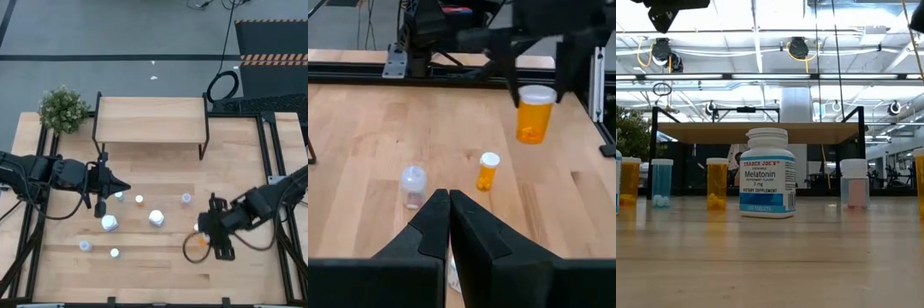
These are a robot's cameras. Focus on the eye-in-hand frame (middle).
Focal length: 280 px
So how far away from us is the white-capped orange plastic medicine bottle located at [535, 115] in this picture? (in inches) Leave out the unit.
14.3
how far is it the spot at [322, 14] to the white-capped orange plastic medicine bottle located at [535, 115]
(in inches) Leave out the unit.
140.2
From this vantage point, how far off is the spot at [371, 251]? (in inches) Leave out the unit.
13.4
